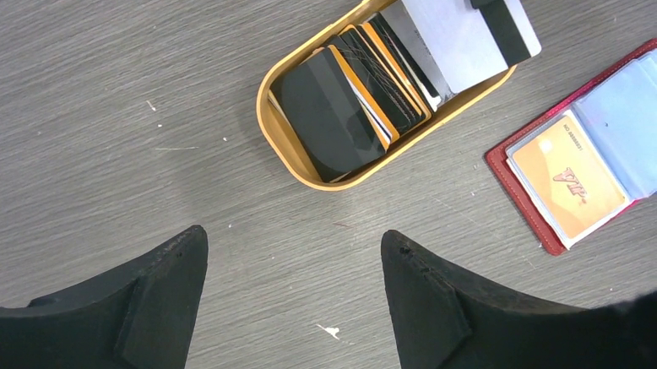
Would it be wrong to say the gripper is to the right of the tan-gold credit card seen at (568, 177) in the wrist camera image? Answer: yes
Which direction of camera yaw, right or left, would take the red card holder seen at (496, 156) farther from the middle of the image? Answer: left
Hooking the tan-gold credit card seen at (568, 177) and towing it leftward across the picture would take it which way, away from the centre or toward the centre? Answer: toward the centre
